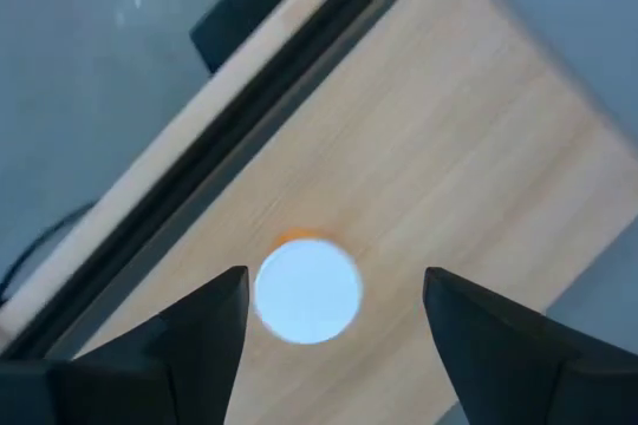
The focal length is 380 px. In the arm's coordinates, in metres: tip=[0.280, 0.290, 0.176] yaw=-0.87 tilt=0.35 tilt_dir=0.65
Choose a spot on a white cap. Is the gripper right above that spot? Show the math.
White cap: pixel (308, 287)
Spot straight below the gripper: (326, 260)
Offset right in the image ~ -0.007 m
Offset up in the image ~ -0.011 m
Image right, in the arm's axes = (cos(yaw), sin(yaw)) = (cos(-0.87), sin(-0.87)) = (0.645, -0.764)
Image up, in the arm's axes = (-sin(yaw), cos(yaw)) = (0.764, 0.645)
Move = offset right * image right + offset up * image up = -0.007 * (0.645, -0.764) + (-0.011) * (0.764, 0.645) = (-0.013, -0.002) m
Target = tip + move = (0.280, 0.290) + (-0.013, -0.002) = (0.267, 0.288) m
Length of the move = sqrt((-0.013)**2 + (-0.002)**2) = 0.013 m
Lined up (within 0.02 m)? 0.013 < 0.02, so yes
